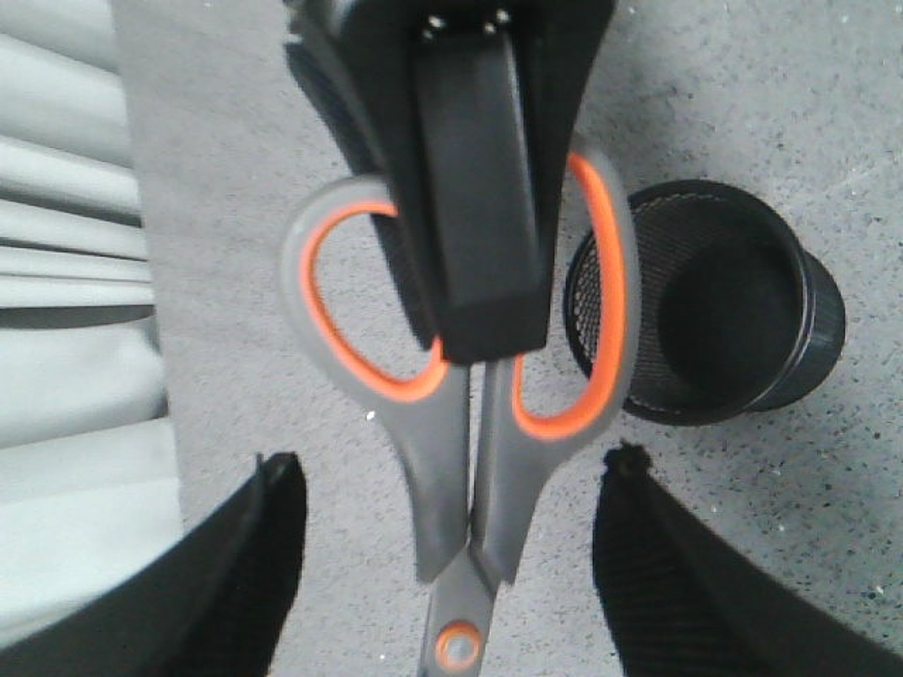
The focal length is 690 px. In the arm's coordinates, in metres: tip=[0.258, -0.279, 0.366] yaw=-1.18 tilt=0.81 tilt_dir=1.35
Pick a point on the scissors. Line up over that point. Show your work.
Scissors: pixel (469, 546)
Where the gripper would land: (503, 496)
Error right in the picture ≈ -0.009 m
Error up in the picture ≈ -0.011 m
Picture right, in the arm's axes = (cos(yaw), sin(yaw)) = (cos(-1.18), sin(-1.18)) = (0.381, -0.925)
Picture up, in the arm's axes = (-sin(yaw), cos(yaw)) = (0.925, 0.381)
Move = error right · picture right + error up · picture up = -0.009 · (0.381, -0.925) + (-0.011) · (0.925, 0.381) = (-0.014, 0.004) m
New position = tip + move = (0.258, -0.279) + (-0.014, 0.004) = (0.244, -0.275) m
Distance to move = √((-0.014)² + 0.004²) = 0.015 m
Already lined up (within 0.02 m)? 0.015 < 0.02, so yes
